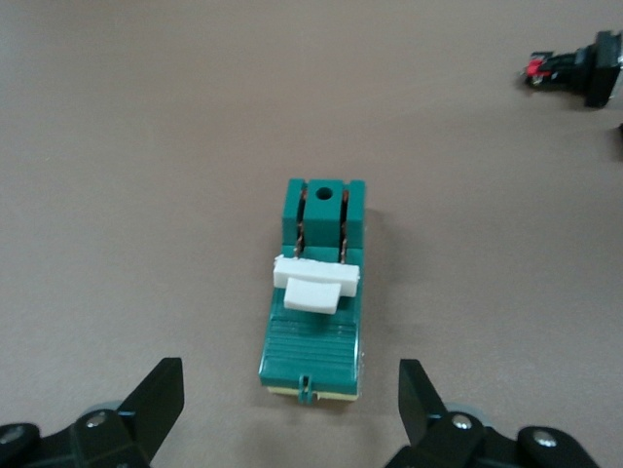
In this picture, how far from the camera is the white lever at (316, 283)? (Unit: inches) Number only.
Answer:
6.6
Looking at this photo, is the point at (592, 413) farther from the camera than the point at (46, 250)?
Answer:
no
Compared with the point at (539, 412), is the point at (485, 78) farther from the camera?
Answer:
yes
From the camera's point of view, is the point at (430, 348) or the point at (265, 359) farther away?
Answer:
point at (430, 348)
What is the distance between the point at (592, 413) and the white lever at (316, 283), measured point to point? (Unit: inches) Number only.
Answer:
5.5
If you stretched a string from the point at (485, 78) straight to the point at (46, 250), how long would it be? (Unit: inches) Number only.
Answer:
14.3
depth from camera for the point at (251, 153)
(Unit: inches) Number only.
Answer:
11.4
Could you work out the distance between the point at (539, 412) and the point at (430, 348)? (Unit: inches) Number only.
Answer:
2.1
